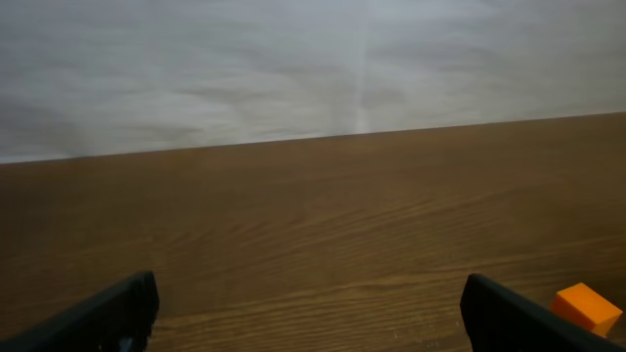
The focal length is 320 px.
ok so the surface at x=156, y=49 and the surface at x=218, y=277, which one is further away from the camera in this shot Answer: surface at x=156, y=49
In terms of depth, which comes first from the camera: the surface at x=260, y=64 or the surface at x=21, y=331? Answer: surface at x=21, y=331
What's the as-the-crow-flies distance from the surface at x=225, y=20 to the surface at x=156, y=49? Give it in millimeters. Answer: 126
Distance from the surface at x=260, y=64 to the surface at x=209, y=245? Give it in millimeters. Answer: 350
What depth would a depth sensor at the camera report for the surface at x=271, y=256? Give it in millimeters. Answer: 361
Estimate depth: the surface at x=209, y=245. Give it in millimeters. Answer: 376
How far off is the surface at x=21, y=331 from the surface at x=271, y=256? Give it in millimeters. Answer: 233
